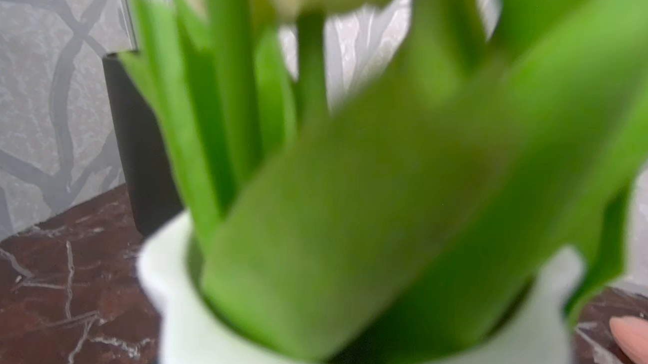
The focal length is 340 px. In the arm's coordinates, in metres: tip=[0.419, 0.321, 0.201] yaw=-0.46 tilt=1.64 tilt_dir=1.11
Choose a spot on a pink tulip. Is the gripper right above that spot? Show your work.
Pink tulip: at (641, 338)
Going straight down, the gripper lands at: (343, 349)
Error right in the picture ≈ 0.249 m
Error up in the picture ≈ 0.137 m
Picture right, in the arm's axes = (cos(yaw), sin(yaw)) = (cos(-0.46), sin(-0.46)) = (0.896, -0.444)
Picture up, in the arm's axes = (-sin(yaw), cos(yaw)) = (0.444, 0.896)
Move = error right · picture right + error up · picture up = 0.249 · (0.896, -0.444) + 0.137 · (0.444, 0.896) = (0.284, 0.012) m
Target = tip + move = (0.419, 0.321) + (0.284, 0.012) = (0.703, 0.333) m
Distance to move = √(0.284² + 0.012²) = 0.284 m
Lined up (within 0.02 m)? 0.284 ≥ 0.02, so no
